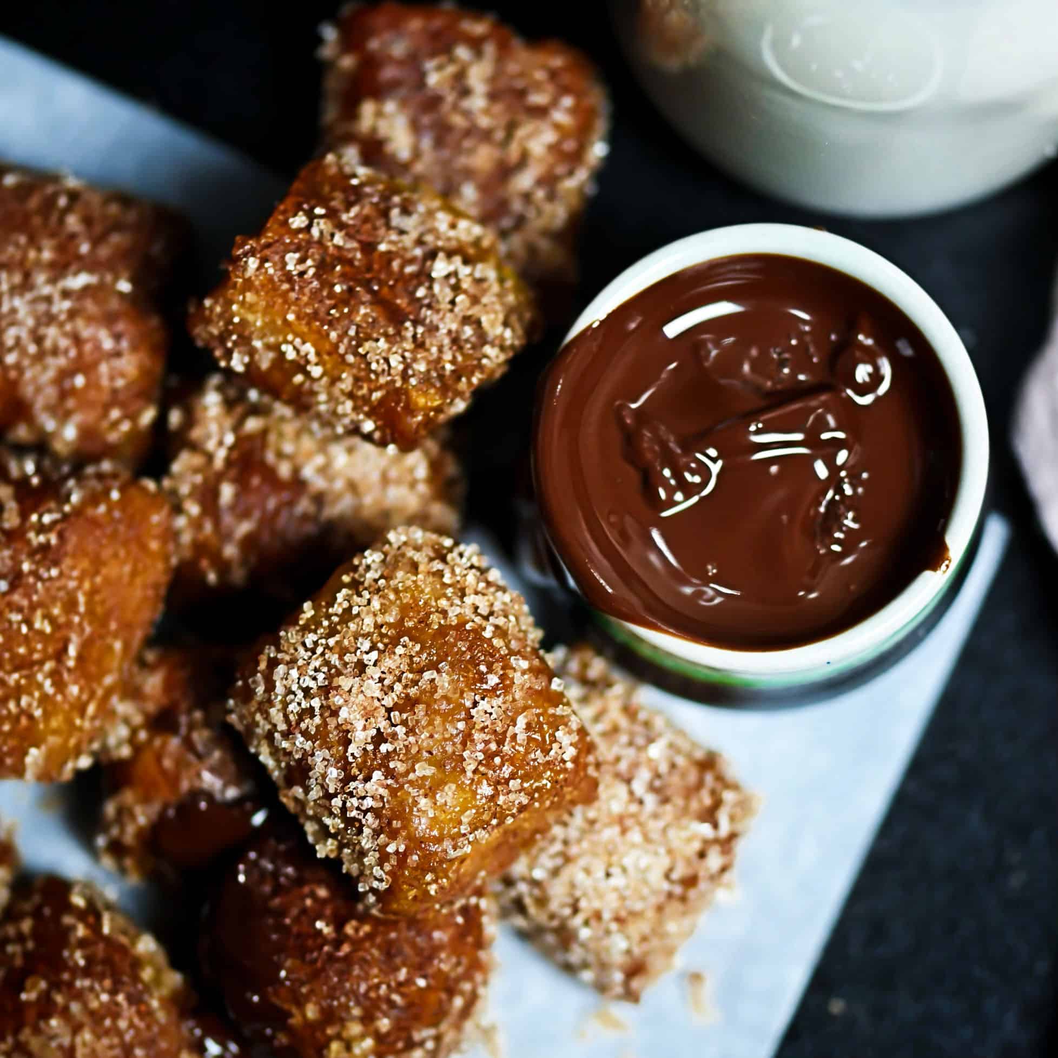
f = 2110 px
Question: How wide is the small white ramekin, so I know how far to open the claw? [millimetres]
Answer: 65 millimetres

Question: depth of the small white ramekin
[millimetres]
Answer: That's 300 millimetres.

